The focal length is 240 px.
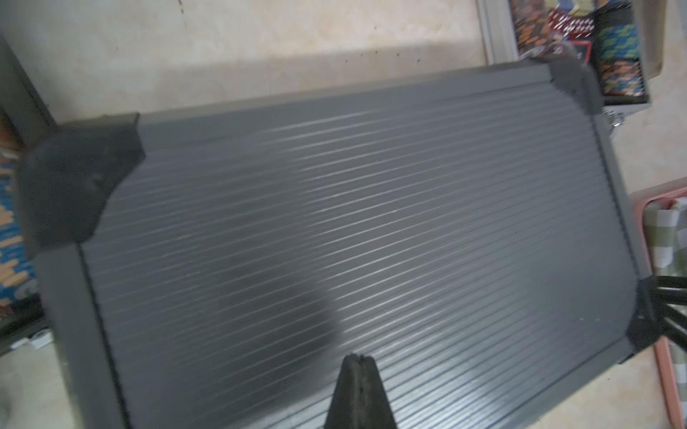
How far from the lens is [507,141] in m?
0.149

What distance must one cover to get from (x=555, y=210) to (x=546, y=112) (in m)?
0.061

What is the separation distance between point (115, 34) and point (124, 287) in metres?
0.196

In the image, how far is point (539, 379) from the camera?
0.143 meters

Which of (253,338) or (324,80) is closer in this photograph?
(253,338)

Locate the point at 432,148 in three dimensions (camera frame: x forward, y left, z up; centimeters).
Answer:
(13.5, -4.6, 3.9)

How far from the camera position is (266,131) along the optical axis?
0.368ft

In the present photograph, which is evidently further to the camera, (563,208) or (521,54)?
(521,54)

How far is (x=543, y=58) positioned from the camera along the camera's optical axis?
0.166 metres

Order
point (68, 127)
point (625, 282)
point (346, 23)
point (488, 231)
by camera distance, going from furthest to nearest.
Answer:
1. point (346, 23)
2. point (625, 282)
3. point (488, 231)
4. point (68, 127)

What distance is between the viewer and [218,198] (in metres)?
0.105

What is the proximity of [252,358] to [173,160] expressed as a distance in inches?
3.39

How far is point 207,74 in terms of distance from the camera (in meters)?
0.193

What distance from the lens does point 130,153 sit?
97 mm

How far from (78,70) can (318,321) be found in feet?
0.785

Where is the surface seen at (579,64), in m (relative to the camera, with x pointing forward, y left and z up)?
(0.167, -0.160, 0.103)

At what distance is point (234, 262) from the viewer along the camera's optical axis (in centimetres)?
10.5
